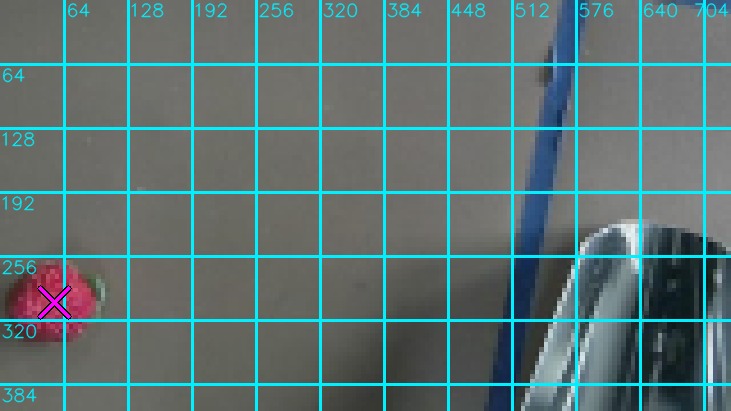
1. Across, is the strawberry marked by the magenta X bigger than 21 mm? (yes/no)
Yes
